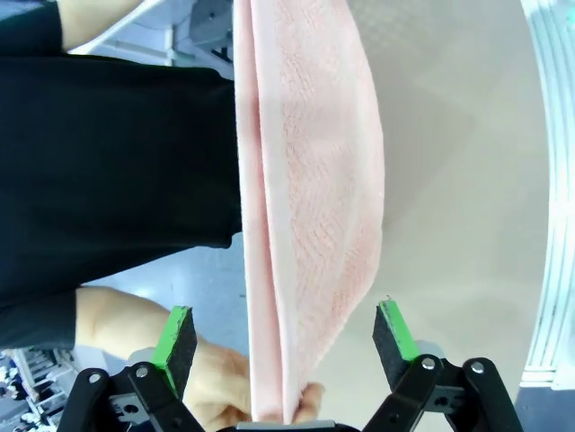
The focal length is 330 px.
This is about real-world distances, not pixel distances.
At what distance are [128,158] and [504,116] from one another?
609mm

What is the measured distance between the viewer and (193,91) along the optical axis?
0.590 metres

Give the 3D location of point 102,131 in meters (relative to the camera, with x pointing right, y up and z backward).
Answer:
(-0.277, 0.134, -0.424)

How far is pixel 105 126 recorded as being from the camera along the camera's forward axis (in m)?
0.427

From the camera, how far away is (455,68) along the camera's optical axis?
1.485ft

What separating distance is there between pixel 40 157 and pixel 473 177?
2.135 feet

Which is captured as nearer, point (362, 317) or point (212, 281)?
point (362, 317)

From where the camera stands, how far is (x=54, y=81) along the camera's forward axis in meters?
0.356

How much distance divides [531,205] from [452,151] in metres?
0.164

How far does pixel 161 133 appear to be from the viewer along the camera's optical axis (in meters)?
0.520

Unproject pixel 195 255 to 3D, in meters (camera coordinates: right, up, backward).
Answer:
(-0.582, -0.214, -2.009)

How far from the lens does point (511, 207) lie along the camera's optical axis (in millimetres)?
445

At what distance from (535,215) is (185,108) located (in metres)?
0.647

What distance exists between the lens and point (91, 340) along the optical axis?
421 mm

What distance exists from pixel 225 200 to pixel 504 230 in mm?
533

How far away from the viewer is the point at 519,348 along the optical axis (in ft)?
1.492

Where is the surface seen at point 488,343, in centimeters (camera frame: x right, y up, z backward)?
(36.6, -22.1, -48.5)

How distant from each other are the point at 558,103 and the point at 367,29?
1.405 ft

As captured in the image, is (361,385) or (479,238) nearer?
(479,238)

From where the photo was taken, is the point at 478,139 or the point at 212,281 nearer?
the point at 478,139

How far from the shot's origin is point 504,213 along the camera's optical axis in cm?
45.2

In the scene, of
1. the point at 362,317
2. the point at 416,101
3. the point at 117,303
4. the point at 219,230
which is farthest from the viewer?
the point at 219,230

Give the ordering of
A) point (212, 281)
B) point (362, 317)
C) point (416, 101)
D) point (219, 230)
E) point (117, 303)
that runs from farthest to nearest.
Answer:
point (212, 281) > point (219, 230) > point (362, 317) > point (416, 101) > point (117, 303)
